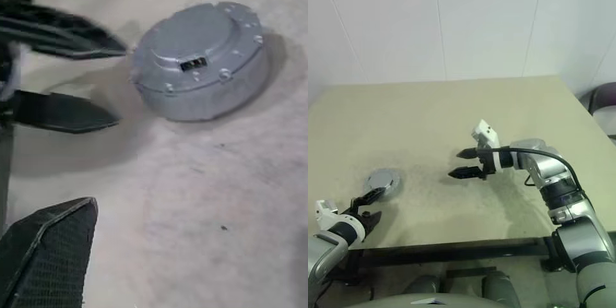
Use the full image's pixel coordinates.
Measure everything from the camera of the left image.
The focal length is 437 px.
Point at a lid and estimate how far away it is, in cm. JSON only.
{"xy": [197, 51], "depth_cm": 25.8}
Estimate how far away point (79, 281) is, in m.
0.090
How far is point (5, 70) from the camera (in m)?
0.249
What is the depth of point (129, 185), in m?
0.266
